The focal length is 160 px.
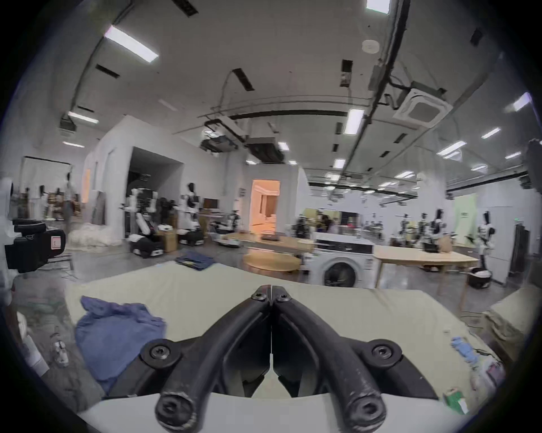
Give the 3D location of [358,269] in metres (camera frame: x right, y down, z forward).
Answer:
(0.836, 0.510, 1.340)

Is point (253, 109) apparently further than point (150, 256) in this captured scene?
Yes

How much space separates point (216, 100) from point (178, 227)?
5146 mm

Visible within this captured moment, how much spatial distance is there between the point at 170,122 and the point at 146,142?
374.1 cm

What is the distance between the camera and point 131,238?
7.396ft

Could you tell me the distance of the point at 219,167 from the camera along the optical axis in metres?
6.356

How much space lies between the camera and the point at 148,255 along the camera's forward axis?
2.305 m

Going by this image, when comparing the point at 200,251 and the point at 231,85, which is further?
the point at 231,85

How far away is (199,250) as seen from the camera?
11.150 ft

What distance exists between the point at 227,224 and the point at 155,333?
378.9 centimetres

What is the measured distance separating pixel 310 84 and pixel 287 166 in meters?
3.484

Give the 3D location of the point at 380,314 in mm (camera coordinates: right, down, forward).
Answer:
(583, 520, 616)

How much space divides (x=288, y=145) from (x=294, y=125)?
2.008 m

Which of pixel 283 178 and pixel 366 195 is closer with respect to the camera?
pixel 283 178

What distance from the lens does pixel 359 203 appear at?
24.696 feet

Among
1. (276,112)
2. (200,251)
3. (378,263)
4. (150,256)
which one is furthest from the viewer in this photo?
(276,112)

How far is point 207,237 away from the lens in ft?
15.973

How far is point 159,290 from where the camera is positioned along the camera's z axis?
65.5 cm

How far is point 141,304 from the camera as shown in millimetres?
489

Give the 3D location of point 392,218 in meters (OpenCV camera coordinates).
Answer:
(5.999, 0.096, 6.451)

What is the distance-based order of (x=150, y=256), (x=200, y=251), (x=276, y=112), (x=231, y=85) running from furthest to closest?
(x=231, y=85)
(x=276, y=112)
(x=200, y=251)
(x=150, y=256)

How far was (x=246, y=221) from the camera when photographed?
7034 millimetres

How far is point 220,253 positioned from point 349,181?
26.258 feet
